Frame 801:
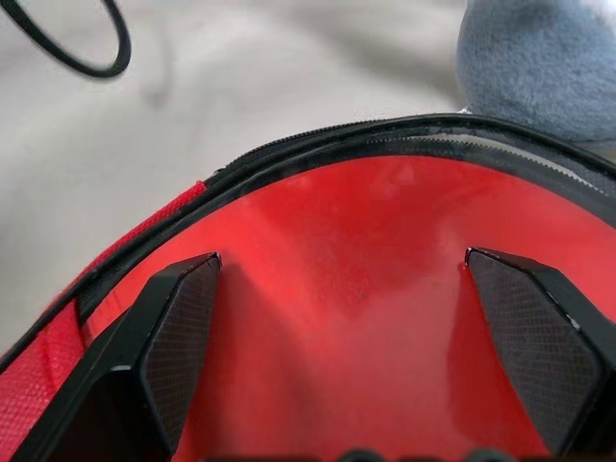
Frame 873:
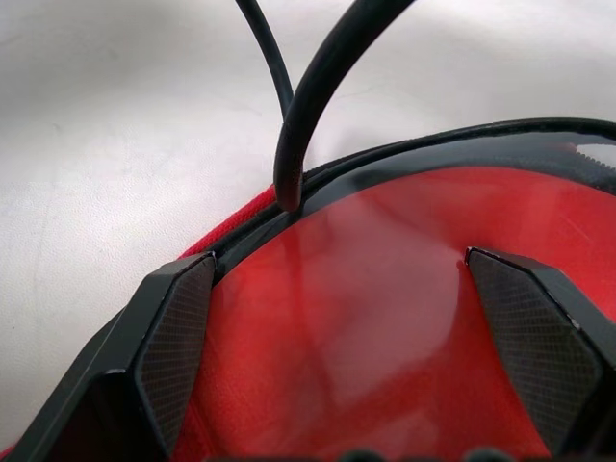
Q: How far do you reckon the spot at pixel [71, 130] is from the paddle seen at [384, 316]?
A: 12.6 centimeters
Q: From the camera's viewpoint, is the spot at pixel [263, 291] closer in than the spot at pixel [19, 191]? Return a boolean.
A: True
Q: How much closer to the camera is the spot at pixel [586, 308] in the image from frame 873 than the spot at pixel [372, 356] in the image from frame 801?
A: 3.0 centimeters
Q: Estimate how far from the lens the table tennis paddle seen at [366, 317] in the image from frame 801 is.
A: 10.0 centimeters
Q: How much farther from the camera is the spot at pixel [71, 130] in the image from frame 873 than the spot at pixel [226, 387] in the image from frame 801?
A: 4.5 centimeters
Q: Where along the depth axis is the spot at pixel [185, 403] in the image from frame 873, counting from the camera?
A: 7.4 centimeters
